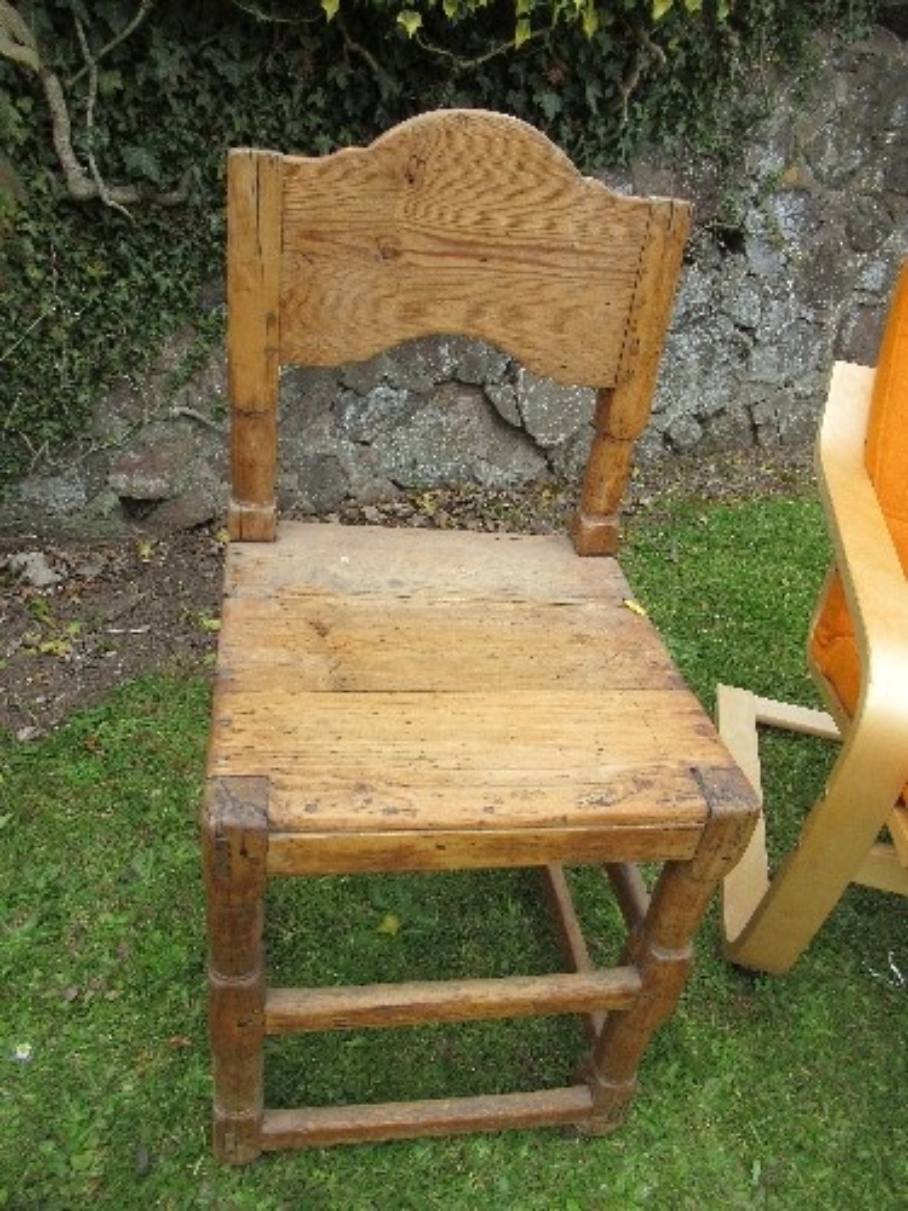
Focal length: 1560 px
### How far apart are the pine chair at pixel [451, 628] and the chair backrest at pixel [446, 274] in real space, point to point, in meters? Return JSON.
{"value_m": 0.34}

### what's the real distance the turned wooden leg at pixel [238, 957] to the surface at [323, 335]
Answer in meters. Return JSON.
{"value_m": 0.59}

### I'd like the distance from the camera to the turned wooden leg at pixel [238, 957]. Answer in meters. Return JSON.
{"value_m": 1.31}

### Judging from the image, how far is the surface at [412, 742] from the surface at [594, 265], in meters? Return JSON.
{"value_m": 0.51}

